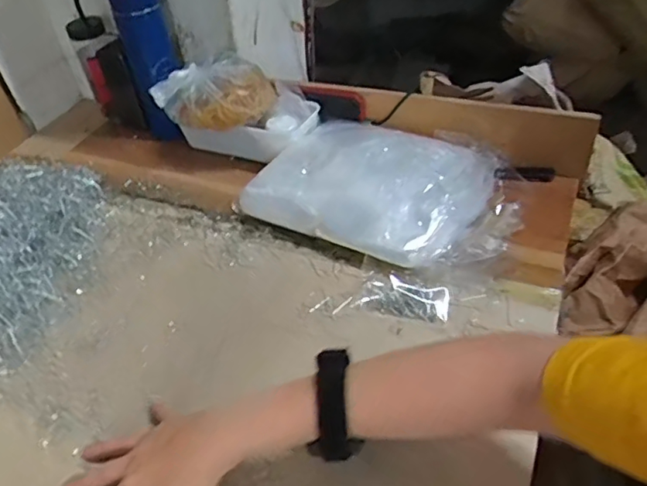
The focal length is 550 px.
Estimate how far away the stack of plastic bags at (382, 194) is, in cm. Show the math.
Endpoints: (279, 154), (476, 219)
Actual span ~ 25.9 cm
Span in the image = sqrt((476 - 279)**2 + (219 - 154)**2) = 207 px
Distance = focal length * actual span / span in the image = 550 * 25.9 / 207 = 68.8 cm
